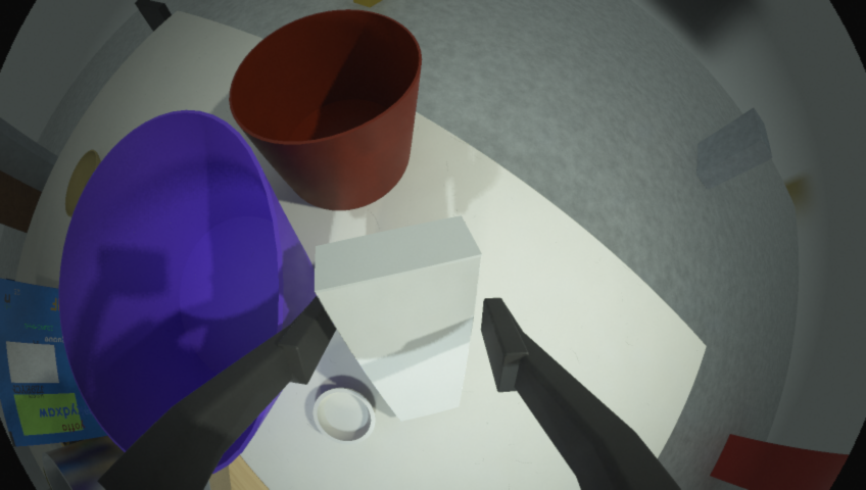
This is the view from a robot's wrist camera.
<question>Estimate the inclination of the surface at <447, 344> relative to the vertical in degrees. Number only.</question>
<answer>34</answer>
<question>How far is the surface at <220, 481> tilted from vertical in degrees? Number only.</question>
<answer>0</answer>
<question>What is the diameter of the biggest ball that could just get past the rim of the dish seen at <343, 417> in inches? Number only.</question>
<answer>2</answer>
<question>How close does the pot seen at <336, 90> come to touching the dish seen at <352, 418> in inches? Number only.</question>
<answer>6</answer>
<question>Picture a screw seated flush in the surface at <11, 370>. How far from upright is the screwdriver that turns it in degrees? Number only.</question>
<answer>71</answer>
